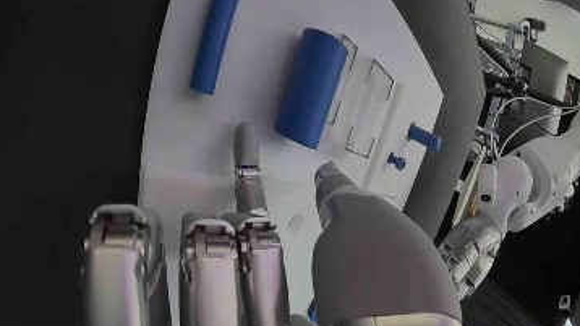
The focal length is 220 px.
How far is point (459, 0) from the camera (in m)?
0.250
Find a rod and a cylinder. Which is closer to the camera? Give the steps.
Rod: pixel (214, 34), depth ~ 9.8 cm
Cylinder: pixel (313, 86), depth ~ 12.7 cm
Comparison: 9.8 < 12.7
Closer: rod
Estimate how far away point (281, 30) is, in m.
0.128
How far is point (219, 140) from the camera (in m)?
0.134
